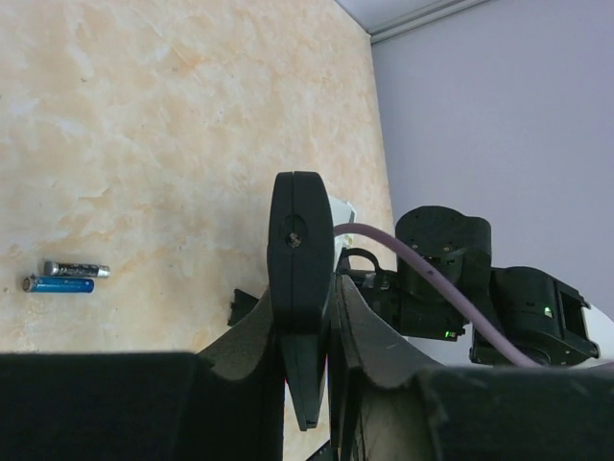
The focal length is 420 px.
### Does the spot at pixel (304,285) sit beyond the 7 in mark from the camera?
nope

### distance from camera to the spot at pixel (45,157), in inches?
11.4 in

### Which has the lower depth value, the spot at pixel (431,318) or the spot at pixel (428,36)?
the spot at pixel (431,318)

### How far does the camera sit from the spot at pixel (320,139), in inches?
25.0 in

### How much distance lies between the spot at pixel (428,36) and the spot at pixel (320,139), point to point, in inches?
17.2 in

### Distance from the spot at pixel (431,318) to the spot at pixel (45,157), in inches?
12.4 in

